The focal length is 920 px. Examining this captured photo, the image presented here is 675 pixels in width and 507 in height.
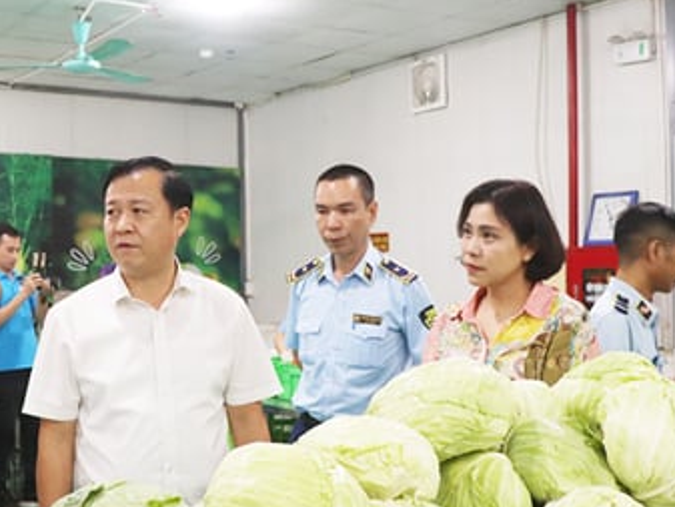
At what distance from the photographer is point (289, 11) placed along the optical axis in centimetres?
658

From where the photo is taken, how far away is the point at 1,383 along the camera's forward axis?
19.3 ft

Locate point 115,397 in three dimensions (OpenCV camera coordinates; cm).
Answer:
(-53, 34, 214)

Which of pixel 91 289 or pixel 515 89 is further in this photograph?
pixel 515 89

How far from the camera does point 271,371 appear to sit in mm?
2399

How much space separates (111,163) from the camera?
9409 mm

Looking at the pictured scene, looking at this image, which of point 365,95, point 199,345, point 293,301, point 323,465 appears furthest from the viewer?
point 365,95

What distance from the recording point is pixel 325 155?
9152mm

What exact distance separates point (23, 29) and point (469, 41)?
3497 mm

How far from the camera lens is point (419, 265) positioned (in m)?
8.09

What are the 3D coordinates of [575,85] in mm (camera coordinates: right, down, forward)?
(1631, -1162, 6688)

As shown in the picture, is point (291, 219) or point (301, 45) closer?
point (301, 45)

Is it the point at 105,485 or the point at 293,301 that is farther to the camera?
the point at 293,301

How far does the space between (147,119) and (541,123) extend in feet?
14.4

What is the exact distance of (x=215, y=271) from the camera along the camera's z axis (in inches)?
392

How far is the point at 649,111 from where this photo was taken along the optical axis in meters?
6.38

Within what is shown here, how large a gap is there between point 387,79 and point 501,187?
5.79m

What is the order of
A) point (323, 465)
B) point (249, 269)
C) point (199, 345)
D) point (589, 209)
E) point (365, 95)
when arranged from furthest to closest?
point (249, 269) → point (365, 95) → point (589, 209) → point (199, 345) → point (323, 465)

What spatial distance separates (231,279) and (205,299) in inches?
307

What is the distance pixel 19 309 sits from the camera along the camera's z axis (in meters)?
5.92

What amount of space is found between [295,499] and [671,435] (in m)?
0.65

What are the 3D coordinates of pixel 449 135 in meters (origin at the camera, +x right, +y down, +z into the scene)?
(0.90, -0.97, 7.78)

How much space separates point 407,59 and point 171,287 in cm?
619
